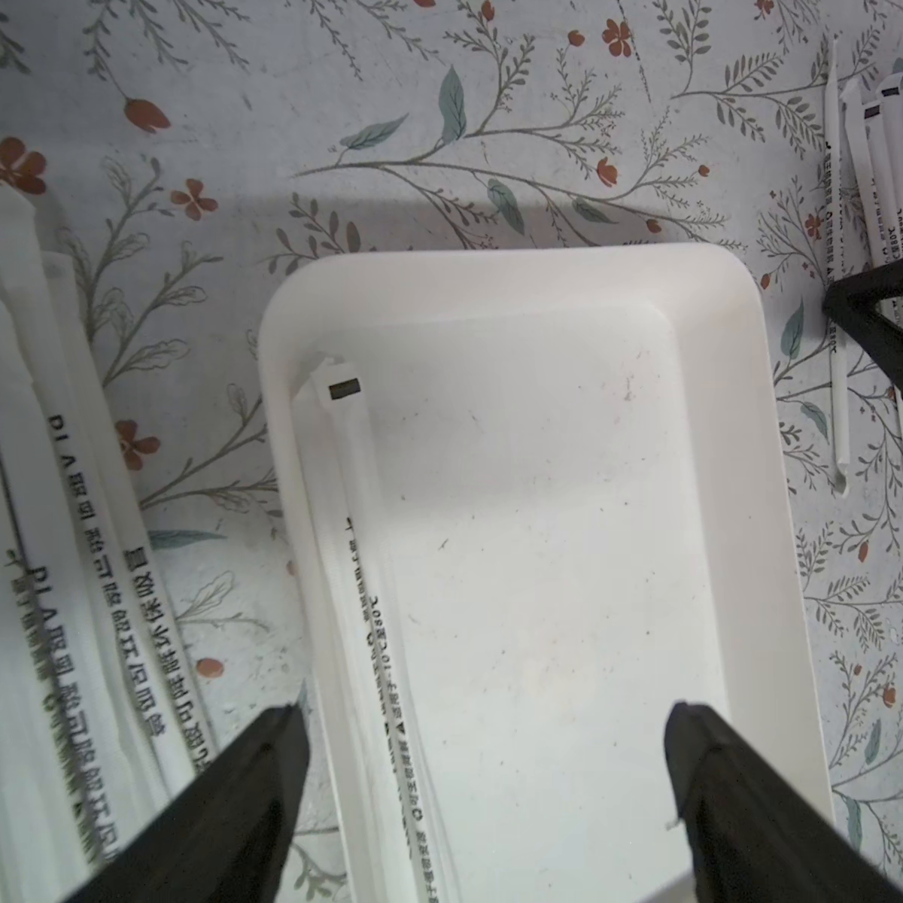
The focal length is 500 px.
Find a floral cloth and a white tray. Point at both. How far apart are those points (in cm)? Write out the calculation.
Floral cloth: at (221, 142), depth ~ 16.1 cm
White tray: at (567, 378), depth ~ 20.2 cm
Difference across the image ~ 13.2 cm
Depth difference = 20.2 - 16.1 = 4.1 cm
Distance = sqrt(difference across the image**2 + depth difference**2) = sqrt(13.2**2 + 4.1**2) = 13.8 cm
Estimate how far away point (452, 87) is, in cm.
19.1
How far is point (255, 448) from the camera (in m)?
0.165
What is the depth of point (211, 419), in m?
0.161
